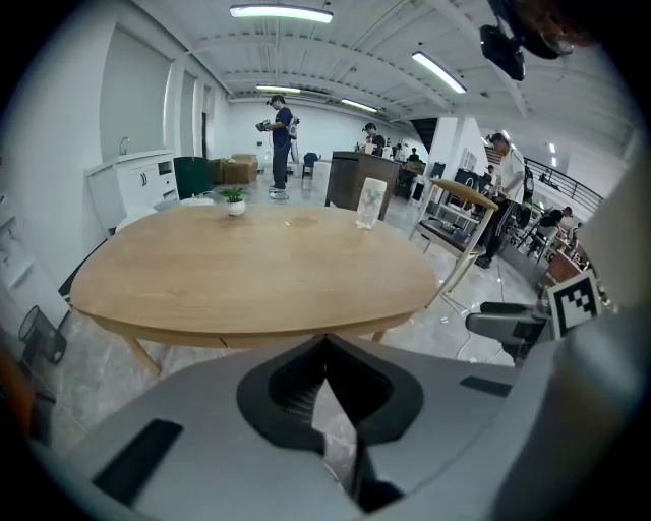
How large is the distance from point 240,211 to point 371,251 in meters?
0.390

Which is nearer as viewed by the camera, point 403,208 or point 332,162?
point 332,162

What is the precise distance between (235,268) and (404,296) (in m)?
0.299

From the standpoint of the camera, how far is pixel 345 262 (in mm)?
308

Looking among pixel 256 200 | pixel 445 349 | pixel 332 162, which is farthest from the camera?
pixel 256 200

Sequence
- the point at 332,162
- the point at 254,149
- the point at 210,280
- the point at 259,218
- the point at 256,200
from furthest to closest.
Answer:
the point at 254,149 > the point at 256,200 > the point at 332,162 > the point at 259,218 > the point at 210,280

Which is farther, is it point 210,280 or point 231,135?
point 231,135

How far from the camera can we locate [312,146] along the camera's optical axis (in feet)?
12.245

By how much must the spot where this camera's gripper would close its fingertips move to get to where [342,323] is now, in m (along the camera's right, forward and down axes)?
(0.016, 0.084, 0.031)

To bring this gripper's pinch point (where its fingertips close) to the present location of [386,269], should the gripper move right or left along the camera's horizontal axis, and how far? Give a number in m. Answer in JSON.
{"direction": "right", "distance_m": 0.122}

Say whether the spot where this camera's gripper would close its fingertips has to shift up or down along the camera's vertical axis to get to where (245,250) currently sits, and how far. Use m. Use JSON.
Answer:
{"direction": "up", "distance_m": 0.071}

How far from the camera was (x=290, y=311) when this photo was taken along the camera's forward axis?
0.645ft

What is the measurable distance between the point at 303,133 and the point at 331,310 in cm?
480.8

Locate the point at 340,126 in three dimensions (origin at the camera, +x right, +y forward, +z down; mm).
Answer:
(462, 3508, -3741)

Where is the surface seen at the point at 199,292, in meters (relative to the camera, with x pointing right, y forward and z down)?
(-0.186, 0.192, 0.050)

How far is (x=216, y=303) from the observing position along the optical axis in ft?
0.603

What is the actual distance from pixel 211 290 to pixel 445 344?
99.7 cm

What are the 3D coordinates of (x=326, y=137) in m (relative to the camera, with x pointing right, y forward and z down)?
(0.063, 3.660, -3.433)

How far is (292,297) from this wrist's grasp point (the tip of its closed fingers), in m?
0.120

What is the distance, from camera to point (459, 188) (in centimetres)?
52.0

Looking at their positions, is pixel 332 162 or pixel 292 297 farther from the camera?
pixel 332 162

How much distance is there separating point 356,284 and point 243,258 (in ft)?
0.695

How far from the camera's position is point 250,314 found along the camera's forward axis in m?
0.182

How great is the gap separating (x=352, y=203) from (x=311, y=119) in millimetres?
3738

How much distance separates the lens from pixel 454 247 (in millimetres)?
640

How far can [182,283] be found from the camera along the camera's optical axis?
7.73 inches

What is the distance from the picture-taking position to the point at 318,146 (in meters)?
3.771
